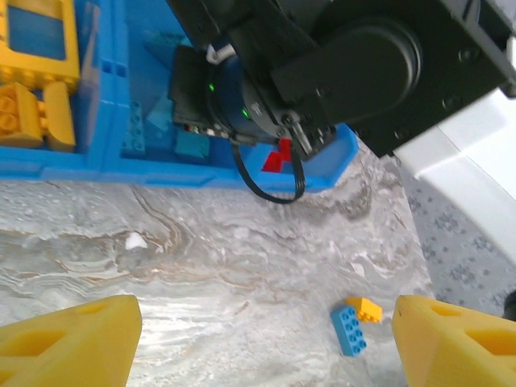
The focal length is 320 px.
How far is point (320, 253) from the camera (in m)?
0.48
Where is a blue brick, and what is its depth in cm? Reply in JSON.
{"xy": [348, 330], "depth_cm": 44.5}
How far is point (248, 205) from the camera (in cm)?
43.0
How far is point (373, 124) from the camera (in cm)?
14.3
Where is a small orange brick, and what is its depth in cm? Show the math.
Location: (364, 308)
Edge pixels: (364, 297), (364, 322)
Size in the image = 322 - 297 = 25 px
Real size ~ 3.9 cm
Depth = focal length * real size / size in the image = 320 * 3.9 / 25 = 49.9 cm
